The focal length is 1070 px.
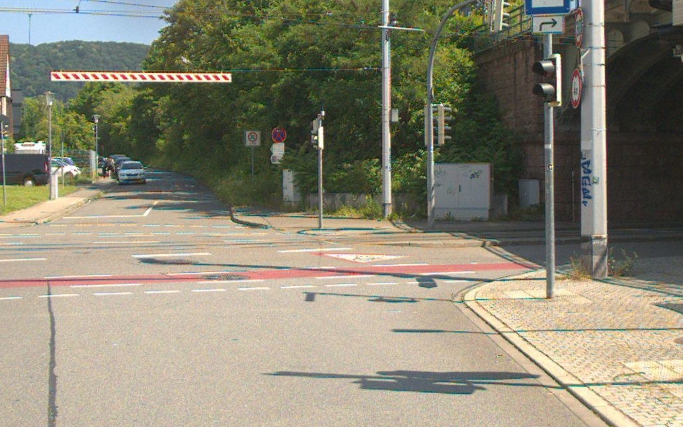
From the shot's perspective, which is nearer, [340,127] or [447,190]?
[447,190]

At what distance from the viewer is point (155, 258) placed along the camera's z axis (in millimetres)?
19408

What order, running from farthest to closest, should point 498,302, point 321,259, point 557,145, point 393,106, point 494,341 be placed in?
1. point 393,106
2. point 557,145
3. point 321,259
4. point 498,302
5. point 494,341

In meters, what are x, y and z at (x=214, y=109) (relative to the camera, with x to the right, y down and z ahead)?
(-7.08, -5.52, 59.34)

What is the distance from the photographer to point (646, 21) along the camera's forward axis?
27.2 metres

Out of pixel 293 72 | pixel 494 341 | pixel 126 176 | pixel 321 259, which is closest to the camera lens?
pixel 494 341

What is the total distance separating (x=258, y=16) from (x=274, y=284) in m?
27.9

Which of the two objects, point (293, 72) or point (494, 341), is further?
point (293, 72)

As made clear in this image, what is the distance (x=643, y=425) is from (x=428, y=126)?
25.0m

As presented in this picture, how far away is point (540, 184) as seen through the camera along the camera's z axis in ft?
112

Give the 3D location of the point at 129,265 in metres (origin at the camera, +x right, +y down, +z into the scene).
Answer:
(-3.63, 0.84, 18.32)

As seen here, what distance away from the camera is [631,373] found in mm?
8503

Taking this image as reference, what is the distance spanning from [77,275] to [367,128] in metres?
24.6

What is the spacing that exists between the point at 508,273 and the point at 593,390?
411 inches

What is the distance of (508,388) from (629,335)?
113 inches

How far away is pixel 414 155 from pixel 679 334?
87.5 ft

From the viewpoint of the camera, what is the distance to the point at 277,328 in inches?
449

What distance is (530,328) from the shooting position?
36.8 ft

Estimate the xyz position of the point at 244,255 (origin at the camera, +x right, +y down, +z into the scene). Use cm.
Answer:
(-181, 75, 2005)

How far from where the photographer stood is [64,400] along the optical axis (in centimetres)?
745

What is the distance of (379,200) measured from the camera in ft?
118

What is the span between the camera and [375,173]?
36.1 metres

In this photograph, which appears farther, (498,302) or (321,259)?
(321,259)
